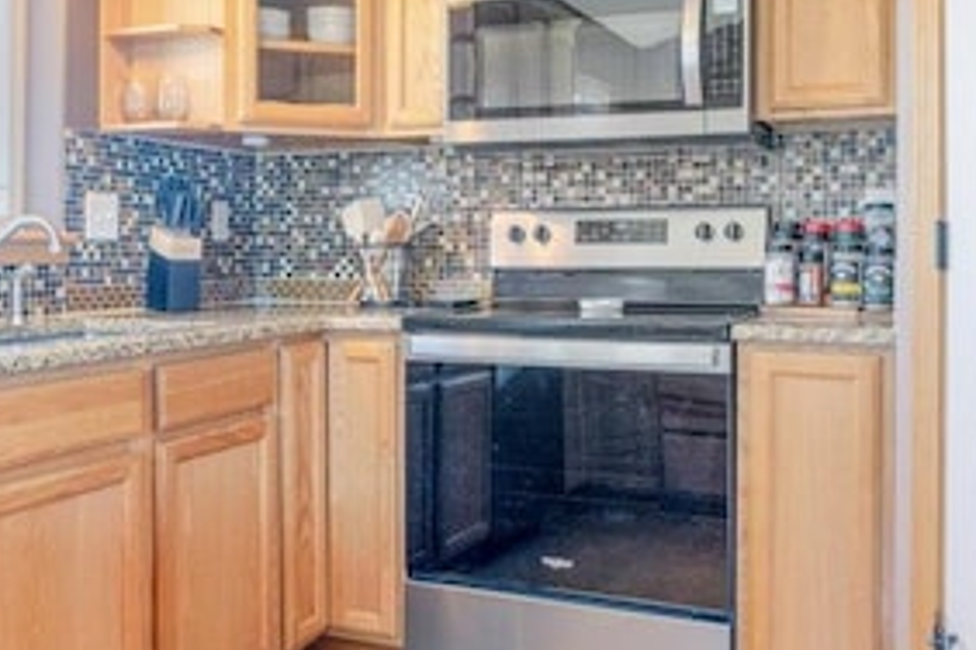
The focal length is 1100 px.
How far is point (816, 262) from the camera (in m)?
2.754
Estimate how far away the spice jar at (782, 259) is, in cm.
278.1
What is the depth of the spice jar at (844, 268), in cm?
271.1
